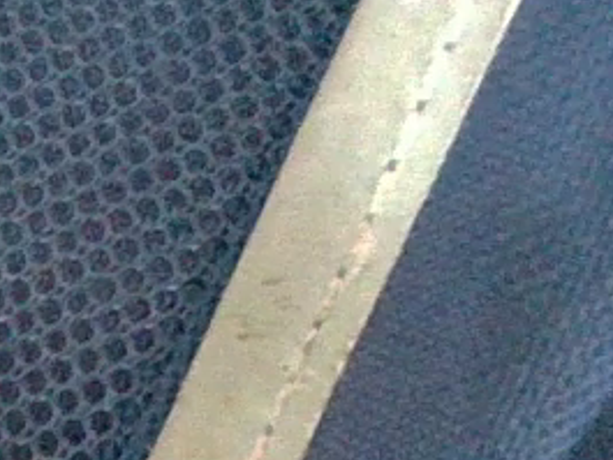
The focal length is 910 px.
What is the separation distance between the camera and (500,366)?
0.261ft

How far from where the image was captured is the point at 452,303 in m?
0.081

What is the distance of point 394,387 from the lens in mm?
80

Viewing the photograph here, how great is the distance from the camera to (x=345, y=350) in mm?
81

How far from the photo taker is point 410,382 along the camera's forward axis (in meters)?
0.080

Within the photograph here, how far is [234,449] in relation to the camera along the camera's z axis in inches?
3.14

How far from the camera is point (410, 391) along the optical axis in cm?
8.0

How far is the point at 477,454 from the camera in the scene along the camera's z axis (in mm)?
78

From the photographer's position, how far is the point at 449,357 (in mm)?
80
